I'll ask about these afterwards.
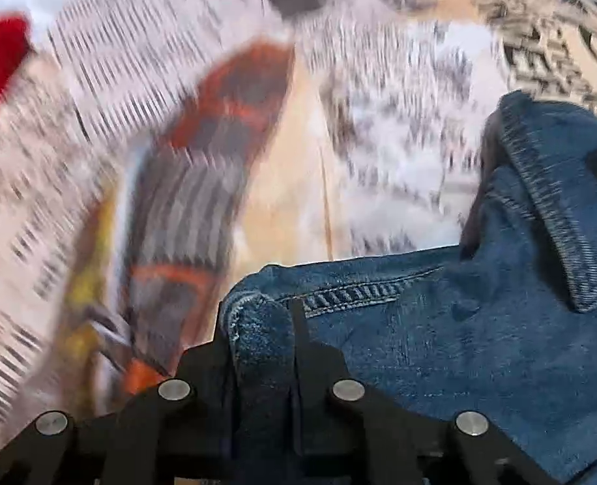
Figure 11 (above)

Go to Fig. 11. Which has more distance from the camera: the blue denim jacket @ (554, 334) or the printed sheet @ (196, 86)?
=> The printed sheet sits farther back.
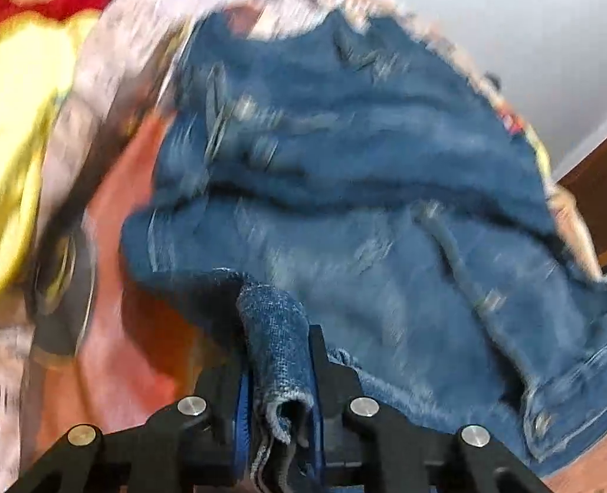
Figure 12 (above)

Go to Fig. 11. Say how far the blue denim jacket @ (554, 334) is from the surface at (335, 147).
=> I'd say 5.6 inches.
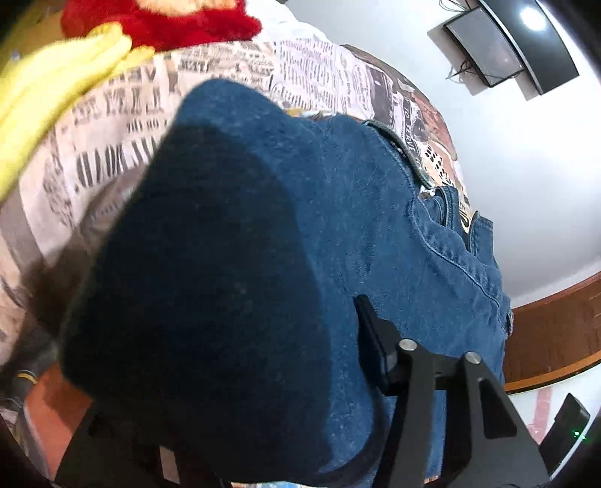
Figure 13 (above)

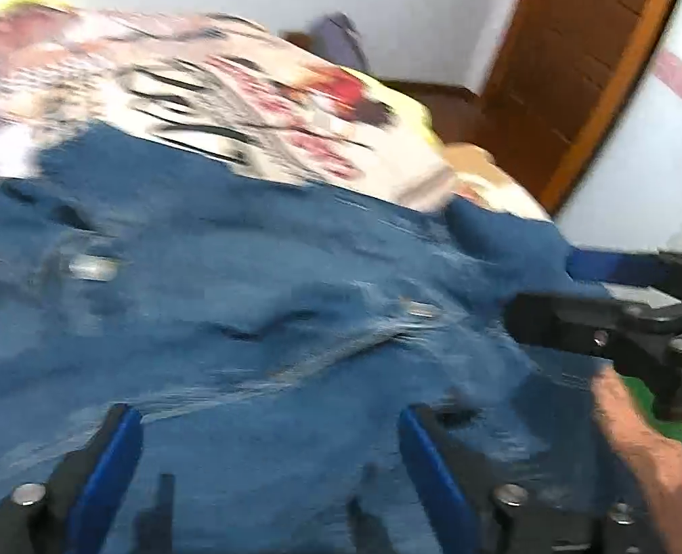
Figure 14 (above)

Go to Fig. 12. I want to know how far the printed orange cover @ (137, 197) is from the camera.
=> It's 9.2 inches away.
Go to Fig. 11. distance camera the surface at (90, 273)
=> The surface at (90, 273) sits about 5.9 inches away.
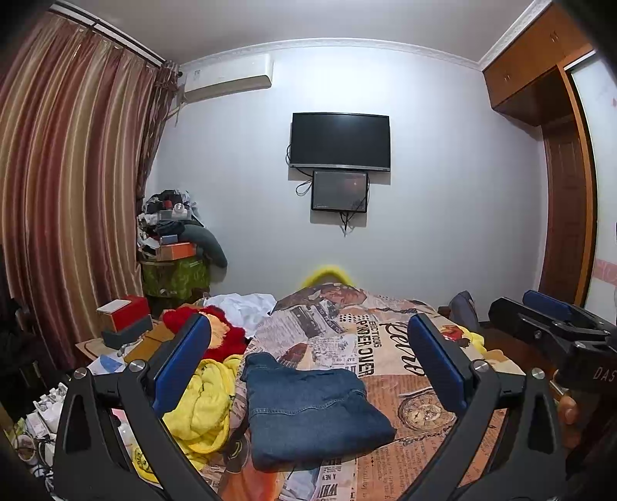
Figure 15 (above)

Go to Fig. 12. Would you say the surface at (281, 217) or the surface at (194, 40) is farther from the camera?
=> The surface at (194, 40), by depth.
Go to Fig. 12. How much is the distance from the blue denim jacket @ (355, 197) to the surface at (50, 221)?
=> 8.7 inches or so.
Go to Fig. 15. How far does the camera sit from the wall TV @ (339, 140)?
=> I'd say 62.7 inches.
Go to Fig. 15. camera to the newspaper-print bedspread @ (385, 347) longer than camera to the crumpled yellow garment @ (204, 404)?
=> Yep
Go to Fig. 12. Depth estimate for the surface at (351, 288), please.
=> I'd estimate 8.9 inches.
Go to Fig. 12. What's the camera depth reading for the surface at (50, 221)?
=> 7.8 inches from the camera.
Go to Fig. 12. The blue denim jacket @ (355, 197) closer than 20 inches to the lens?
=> Yep
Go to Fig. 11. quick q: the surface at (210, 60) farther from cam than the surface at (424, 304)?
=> Yep
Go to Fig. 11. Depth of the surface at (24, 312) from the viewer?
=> Its depth is about 5.9 inches.
